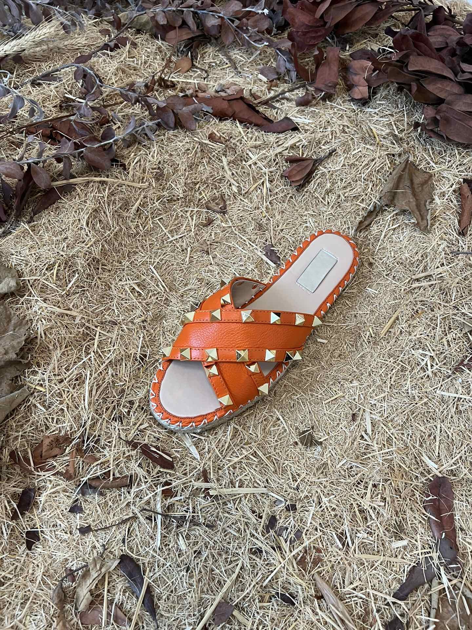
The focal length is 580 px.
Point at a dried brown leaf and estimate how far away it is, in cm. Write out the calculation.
Pixel: (241, 111)
Edge pixels: (183, 98), (296, 128)
Span in the image = √((296 - 183)² + (128 - 98)²) = 117 px
Real span ≈ 12.2 cm
Depth = focal length × real span / span in the image = 580 × 12.2 / 117 = 60.5 cm
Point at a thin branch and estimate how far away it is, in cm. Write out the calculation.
Pixel: (280, 94)
Edge pixels: (255, 104), (306, 82)
Span in the image = √((306 - 255)² + (104 - 82)²) = 56 px
Real span ≈ 5.8 cm
Depth = focal length × real span / span in the image = 580 × 5.8 / 56 = 60.1 cm
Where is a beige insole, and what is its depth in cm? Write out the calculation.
Pixel: (277, 298)
Edge pixels: (167, 409), (346, 243)
Span in the image = √((346 - 167)² + (409 - 243)²) = 244 px
Real span ≈ 23.0 cm
Depth = focal length × real span / span in the image = 580 × 23.0 / 244 = 54.7 cm
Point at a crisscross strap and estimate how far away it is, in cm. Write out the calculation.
Pixel: (242, 336)
Edge pixels: (167, 348), (318, 322)
Span in the image = √((318 - 167)² + (348 - 322)²) = 153 px
Real span ≈ 13.0 cm
Depth = focal length × real span / span in the image = 580 × 13.0 / 153 = 49.3 cm
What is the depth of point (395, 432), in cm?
50.5
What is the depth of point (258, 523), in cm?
47.0
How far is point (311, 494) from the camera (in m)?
0.483
